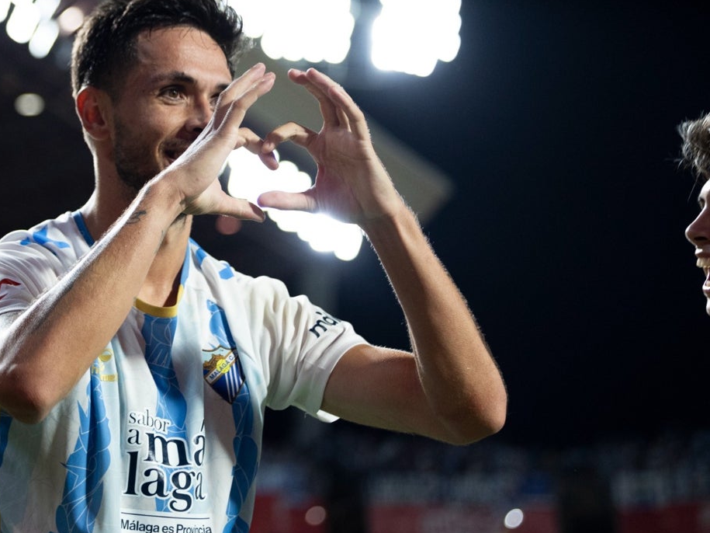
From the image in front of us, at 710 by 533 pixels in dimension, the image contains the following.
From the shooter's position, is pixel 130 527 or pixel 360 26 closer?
pixel 130 527

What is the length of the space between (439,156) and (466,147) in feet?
4.01

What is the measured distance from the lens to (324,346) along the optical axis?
3.07 meters

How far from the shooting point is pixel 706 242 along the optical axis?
3573mm

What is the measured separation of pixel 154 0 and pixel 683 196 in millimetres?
28189

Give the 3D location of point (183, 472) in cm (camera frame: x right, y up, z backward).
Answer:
(-44, -52, -266)

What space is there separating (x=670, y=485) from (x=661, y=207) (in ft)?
41.0

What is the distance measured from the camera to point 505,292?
113ft

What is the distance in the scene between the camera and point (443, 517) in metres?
21.7

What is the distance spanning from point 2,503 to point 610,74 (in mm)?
31040

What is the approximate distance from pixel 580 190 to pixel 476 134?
3753 millimetres

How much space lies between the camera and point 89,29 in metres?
3.20

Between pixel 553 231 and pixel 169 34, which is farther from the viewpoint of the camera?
pixel 553 231

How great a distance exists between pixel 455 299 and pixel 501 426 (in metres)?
0.44

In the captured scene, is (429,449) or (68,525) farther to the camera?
(429,449)

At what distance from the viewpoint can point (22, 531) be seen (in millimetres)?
2469

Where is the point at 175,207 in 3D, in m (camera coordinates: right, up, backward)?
(-0.43, 0.14, -2.47)

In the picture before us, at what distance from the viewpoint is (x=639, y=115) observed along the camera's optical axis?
34.6m

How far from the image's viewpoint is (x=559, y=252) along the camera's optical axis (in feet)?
109

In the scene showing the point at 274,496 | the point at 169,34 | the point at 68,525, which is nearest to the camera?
the point at 68,525

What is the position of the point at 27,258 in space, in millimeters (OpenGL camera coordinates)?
(-853, 21, -2704)

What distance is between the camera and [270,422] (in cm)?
3666

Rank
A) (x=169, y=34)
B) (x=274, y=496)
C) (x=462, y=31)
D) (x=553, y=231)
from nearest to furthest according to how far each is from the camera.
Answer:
(x=169, y=34) → (x=274, y=496) → (x=462, y=31) → (x=553, y=231)
